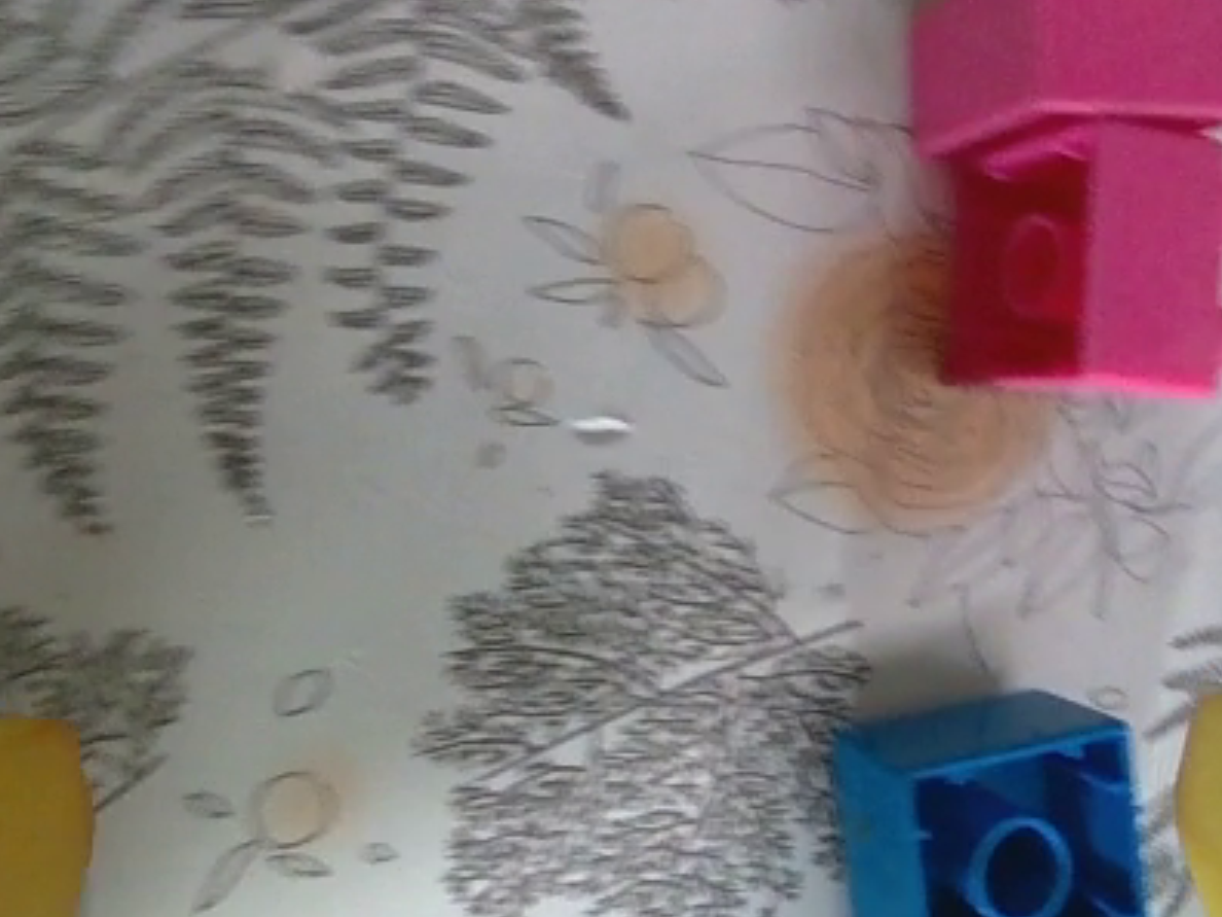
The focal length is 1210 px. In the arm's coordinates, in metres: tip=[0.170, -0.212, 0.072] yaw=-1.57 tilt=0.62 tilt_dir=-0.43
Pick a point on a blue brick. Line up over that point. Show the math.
Blue brick: pixel (1001, 884)
Going straight down, the gripper lands at: (497, 649)
Gap right in the image ≈ 0.059 m
Gap up in the image ≈ -0.029 m
Image right, in the arm's axes = (cos(yaw), sin(yaw)) = (cos(-1.57), sin(-1.57)) = (0.001, -1.000)
Image up, in the arm's axes = (-sin(yaw), cos(yaw)) = (1.000, 0.001)
Move = gap right * image right + gap up * image up = 0.059 * (0.001, -1.000) + (-0.029) * (1.000, 0.001) = (-0.029, -0.059) m
Goal = tip + move = (0.170, -0.212) + (-0.029, -0.059) = (0.141, -0.271) m
Length of the move = sqrt((-0.029)^2 + (-0.059)^2) = 0.066 m
Lined up before the move (within 0.02 m)? 0.066 >= 0.02, so no
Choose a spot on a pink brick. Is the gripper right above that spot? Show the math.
Pink brick: pixel (1078, 174)
Going straight down, the gripper lands at: (497, 649)
Gap right in the image ≈ 0.067 m
Gap up in the image ≈ 0.058 m
Image right, in the arm's axes = (cos(yaw), sin(yaw)) = (cos(-1.57), sin(-1.57)) = (0.001, -1.000)
Image up, in the arm's axes = (-sin(yaw), cos(yaw)) = (1.000, 0.001)
Move = gap right * image right + gap up * image up = 0.067 * (0.001, -1.000) + 0.058 * (1.000, 0.001) = (0.058, -0.067) m
Goal = tip + move = (0.170, -0.212) + (0.058, -0.067) = (0.228, -0.279) m
Length of the move = sqrt(0.058^2 + (-0.067)^2) = 0.089 m
Lined up (within 0.02 m)? 0.089 >= 0.02, so no
